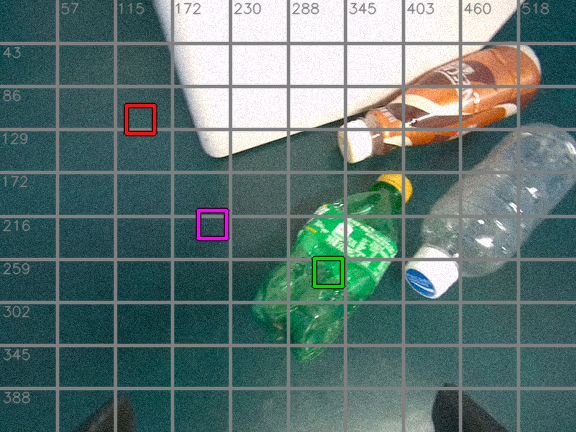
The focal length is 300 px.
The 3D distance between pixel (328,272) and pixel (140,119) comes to 8.1 in.
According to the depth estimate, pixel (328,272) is 8.1 in from the camera.
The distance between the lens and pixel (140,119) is 10.4 in.
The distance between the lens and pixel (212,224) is 9.6 in.
